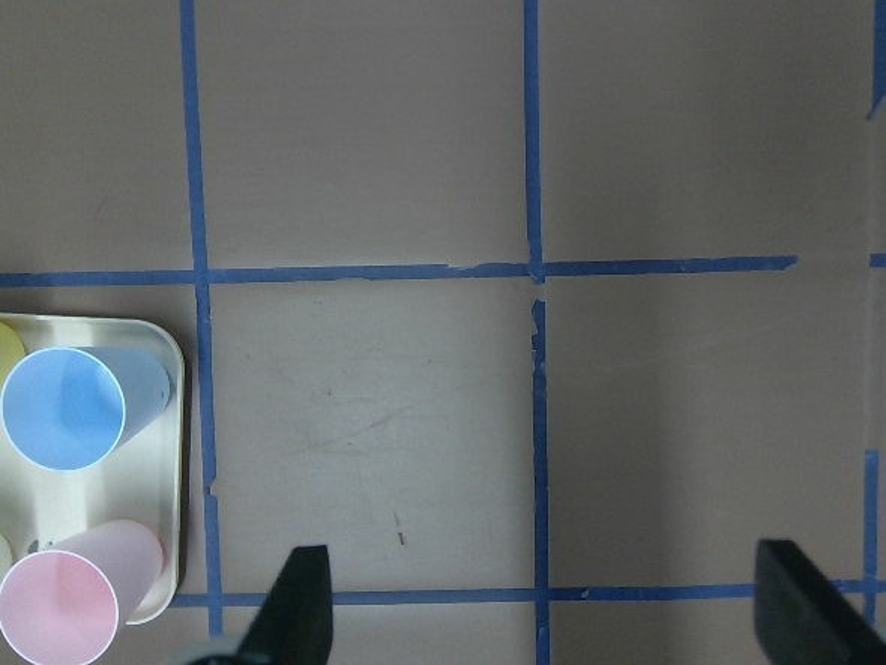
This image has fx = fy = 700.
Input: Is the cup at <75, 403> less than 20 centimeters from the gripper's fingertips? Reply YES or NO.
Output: NO
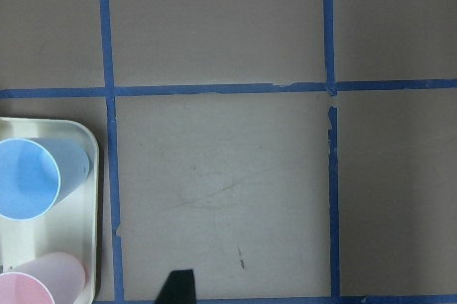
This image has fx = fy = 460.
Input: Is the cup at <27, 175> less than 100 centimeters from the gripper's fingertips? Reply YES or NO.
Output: YES
